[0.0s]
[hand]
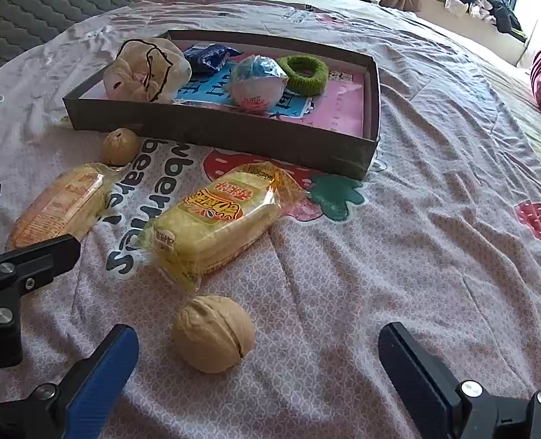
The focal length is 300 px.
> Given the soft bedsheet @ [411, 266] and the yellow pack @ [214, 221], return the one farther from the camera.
the soft bedsheet
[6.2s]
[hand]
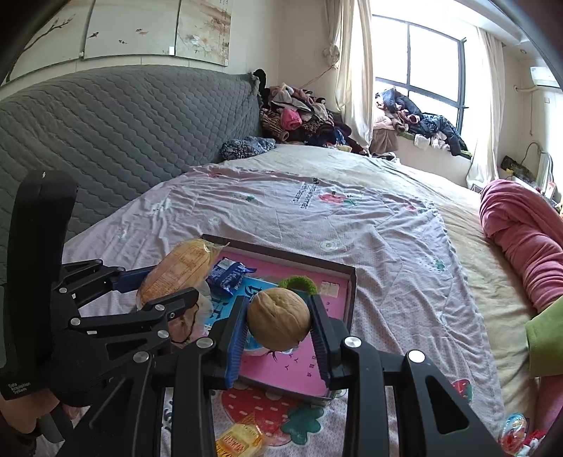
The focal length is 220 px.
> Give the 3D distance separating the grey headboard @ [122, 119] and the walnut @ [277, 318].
89.8 centimetres
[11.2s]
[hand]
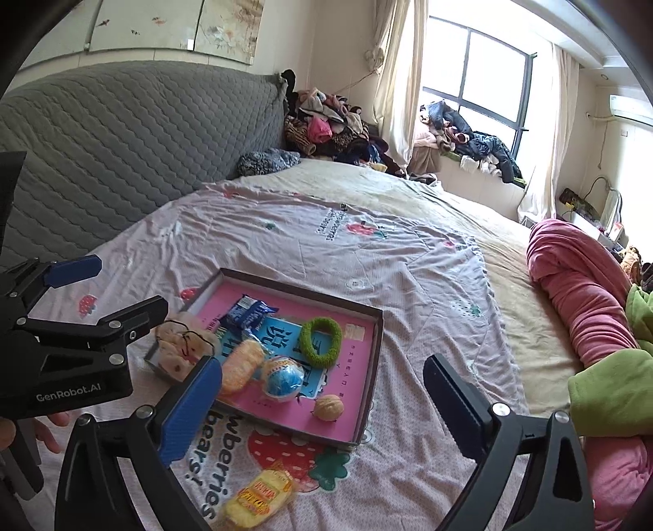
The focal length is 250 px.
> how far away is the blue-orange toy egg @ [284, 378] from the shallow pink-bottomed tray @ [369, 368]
13.3 centimetres
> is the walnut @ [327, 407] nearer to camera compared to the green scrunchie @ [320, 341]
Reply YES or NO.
YES
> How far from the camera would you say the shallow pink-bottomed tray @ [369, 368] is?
34.0 centimetres
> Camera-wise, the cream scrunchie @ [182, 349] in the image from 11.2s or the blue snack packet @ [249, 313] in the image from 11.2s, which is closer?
the cream scrunchie
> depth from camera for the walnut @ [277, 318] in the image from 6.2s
9.8 centimetres
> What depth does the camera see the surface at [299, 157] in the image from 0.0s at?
23.3 centimetres
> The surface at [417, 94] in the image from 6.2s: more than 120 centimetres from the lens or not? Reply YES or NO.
YES
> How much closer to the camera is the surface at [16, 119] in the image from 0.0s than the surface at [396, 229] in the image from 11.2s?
45.3 centimetres
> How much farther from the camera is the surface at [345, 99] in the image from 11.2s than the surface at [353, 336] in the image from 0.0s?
179.0 centimetres
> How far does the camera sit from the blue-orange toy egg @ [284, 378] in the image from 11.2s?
26.5 centimetres
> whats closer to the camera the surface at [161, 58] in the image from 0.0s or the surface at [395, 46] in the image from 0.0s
the surface at [161, 58] in the image from 0.0s
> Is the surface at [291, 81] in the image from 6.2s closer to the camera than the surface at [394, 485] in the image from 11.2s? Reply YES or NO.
NO
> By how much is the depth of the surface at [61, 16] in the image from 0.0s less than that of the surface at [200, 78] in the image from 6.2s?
33.2 centimetres
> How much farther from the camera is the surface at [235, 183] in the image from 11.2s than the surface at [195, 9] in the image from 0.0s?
25.5 centimetres
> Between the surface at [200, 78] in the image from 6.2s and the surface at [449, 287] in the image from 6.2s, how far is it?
140.1 centimetres
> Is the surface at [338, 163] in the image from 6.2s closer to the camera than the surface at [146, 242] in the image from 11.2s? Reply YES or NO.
NO
